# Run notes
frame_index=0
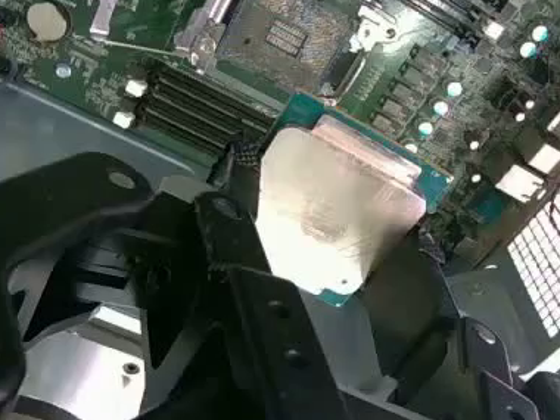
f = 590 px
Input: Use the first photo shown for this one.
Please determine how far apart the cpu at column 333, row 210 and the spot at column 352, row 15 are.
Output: Just about 18.7 cm.
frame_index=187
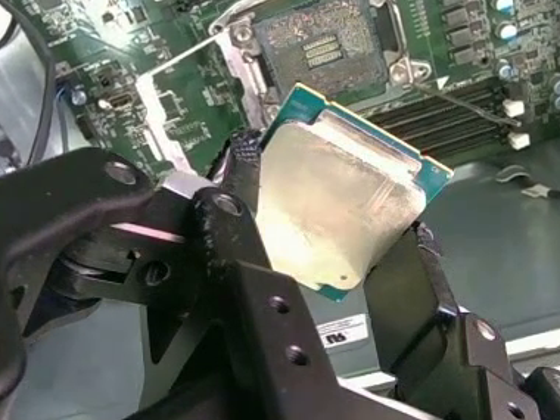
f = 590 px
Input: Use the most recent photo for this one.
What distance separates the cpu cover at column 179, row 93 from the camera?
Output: Around 32.5 cm.
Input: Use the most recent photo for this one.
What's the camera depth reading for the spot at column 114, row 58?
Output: Approximately 31.6 cm.
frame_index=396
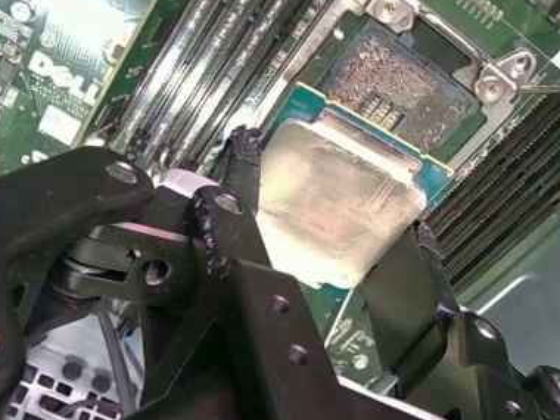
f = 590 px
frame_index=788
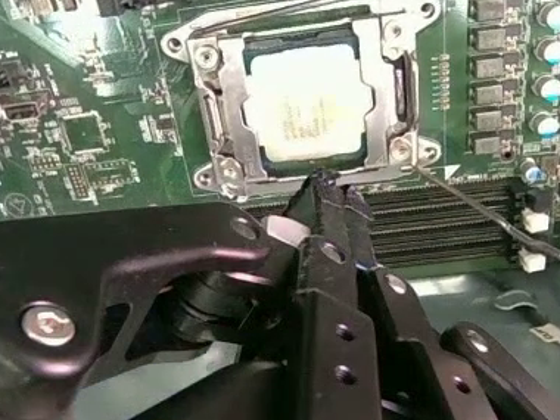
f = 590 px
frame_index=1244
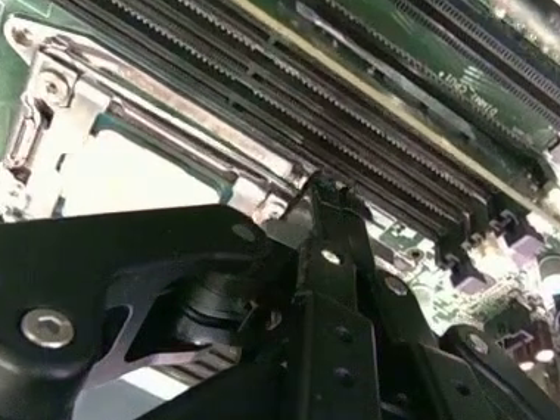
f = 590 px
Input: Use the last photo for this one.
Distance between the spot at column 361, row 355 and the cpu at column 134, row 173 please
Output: roughly 10.3 cm
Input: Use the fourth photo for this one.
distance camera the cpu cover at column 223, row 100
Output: Looks like 22.7 cm.
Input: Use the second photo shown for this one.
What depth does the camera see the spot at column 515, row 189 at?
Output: It's 31.6 cm away.
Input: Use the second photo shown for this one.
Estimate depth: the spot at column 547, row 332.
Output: That's 21.6 cm.
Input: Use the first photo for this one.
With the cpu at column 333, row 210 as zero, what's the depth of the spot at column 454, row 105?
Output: by 18.3 cm
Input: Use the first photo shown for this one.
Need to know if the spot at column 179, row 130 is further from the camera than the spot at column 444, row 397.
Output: Yes
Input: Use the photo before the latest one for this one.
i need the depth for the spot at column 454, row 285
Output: It's 26.8 cm away.
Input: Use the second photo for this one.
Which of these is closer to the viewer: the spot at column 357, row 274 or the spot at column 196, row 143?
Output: Closer: the spot at column 357, row 274
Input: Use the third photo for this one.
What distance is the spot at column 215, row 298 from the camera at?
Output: The depth is 9.0 cm.
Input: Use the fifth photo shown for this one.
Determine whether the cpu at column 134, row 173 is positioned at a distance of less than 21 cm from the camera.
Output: Yes
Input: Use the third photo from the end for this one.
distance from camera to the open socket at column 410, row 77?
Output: That's 20.5 cm.
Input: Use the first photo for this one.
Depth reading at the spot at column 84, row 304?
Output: Close to 10.7 cm.
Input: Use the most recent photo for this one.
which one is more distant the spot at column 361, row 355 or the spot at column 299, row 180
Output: Farther: the spot at column 299, row 180
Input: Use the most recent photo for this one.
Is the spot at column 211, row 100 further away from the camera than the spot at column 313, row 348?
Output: Yes
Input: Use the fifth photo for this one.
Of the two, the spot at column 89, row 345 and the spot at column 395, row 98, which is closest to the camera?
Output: I'd say the spot at column 89, row 345.
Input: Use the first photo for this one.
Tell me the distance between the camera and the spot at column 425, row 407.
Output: 10.4 cm, roughly.
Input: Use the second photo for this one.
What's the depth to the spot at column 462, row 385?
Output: 9.9 cm from the camera.
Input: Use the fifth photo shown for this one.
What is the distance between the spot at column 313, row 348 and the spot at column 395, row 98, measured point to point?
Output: Just about 8.1 cm.
